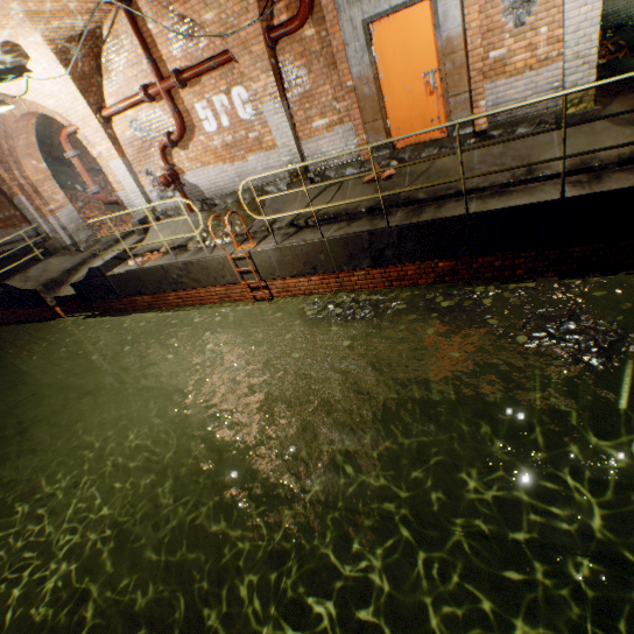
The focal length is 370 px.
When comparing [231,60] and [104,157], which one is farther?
[104,157]

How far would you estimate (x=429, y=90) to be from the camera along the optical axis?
672 cm

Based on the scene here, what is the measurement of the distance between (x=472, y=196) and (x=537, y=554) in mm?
6144

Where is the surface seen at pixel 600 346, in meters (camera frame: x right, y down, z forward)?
(4.83, 0.50, 6.16)

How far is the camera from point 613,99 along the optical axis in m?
7.42

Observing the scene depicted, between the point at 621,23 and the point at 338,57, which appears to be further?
the point at 621,23

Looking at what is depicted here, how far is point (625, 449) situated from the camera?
6518mm

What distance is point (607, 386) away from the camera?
21.5 ft

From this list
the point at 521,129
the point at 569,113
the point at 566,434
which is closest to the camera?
the point at 569,113

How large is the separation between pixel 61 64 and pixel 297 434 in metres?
9.76

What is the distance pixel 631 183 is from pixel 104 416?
50.1 feet

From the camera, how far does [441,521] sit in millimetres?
7003

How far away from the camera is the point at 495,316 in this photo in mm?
6529

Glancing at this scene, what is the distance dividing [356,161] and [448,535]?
7647 mm

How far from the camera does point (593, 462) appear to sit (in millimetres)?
6624

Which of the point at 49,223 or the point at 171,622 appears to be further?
the point at 49,223

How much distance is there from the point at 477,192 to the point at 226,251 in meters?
5.03

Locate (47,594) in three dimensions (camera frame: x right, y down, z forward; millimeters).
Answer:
(-6282, 6494, 8884)

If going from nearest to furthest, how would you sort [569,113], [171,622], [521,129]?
1. [569,113]
2. [521,129]
3. [171,622]

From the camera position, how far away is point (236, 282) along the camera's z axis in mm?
8248

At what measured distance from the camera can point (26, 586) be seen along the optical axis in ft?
30.7

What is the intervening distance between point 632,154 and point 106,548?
13152 millimetres

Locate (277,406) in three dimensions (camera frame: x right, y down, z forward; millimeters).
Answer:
(-1053, 2451, 10272)
